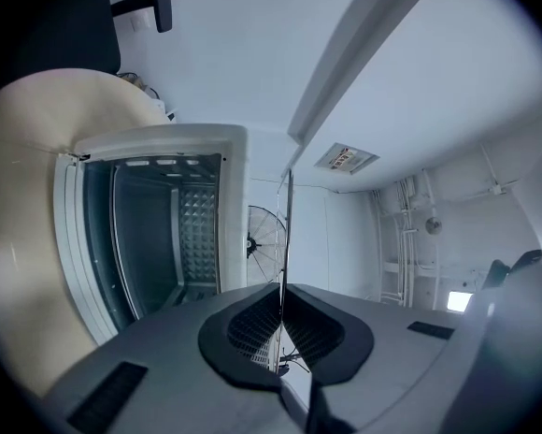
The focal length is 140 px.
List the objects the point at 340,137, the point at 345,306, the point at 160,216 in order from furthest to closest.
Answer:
1. the point at 340,137
2. the point at 160,216
3. the point at 345,306

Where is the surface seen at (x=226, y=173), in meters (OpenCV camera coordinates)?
(-0.043, -0.041, 0.130)

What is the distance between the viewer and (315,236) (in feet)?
6.01

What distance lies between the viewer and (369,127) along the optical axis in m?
0.79

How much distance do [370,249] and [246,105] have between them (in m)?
2.51

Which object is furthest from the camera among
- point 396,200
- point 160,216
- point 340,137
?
point 396,200

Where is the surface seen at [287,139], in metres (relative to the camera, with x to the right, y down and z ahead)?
(0.138, -0.687, 1.145)

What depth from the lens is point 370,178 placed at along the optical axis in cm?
159.6

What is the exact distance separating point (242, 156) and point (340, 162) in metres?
1.55

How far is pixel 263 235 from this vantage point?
137.5 cm

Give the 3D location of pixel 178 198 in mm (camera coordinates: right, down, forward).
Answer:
(-252, -47, 346)

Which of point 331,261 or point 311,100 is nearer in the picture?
point 311,100

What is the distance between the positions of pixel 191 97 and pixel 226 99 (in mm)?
259

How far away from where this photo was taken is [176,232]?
353 millimetres

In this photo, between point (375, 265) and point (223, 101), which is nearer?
point (223, 101)

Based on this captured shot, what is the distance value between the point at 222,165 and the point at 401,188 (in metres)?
2.41

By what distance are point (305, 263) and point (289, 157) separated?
1.30 m

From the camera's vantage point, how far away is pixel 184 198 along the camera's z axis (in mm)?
360

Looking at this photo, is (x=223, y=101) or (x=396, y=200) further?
(x=396, y=200)

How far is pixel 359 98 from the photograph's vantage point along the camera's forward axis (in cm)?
57.9

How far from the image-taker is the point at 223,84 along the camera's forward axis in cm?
67.8

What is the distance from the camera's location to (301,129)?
1091 mm

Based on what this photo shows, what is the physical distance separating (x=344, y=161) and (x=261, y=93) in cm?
106.6
